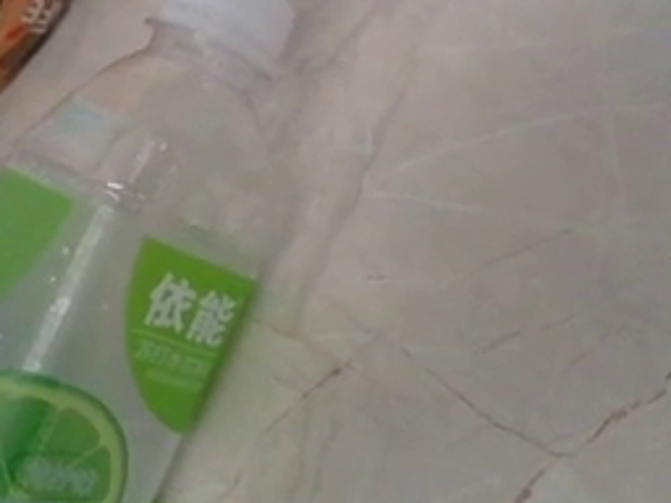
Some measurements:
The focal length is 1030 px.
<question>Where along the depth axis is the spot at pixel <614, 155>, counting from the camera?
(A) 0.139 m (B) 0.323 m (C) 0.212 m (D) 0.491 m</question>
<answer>(C) 0.212 m</answer>
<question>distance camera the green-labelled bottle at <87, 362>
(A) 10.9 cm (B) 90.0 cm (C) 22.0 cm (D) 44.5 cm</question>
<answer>(C) 22.0 cm</answer>
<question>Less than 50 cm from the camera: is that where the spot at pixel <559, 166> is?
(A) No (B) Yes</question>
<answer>(B) Yes</answer>
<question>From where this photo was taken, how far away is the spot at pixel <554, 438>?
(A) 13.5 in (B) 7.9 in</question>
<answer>(B) 7.9 in</answer>
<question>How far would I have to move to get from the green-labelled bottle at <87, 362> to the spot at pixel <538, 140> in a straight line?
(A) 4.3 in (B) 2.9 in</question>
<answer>(A) 4.3 in</answer>
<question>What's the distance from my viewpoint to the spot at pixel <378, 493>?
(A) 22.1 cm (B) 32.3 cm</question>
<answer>(A) 22.1 cm</answer>
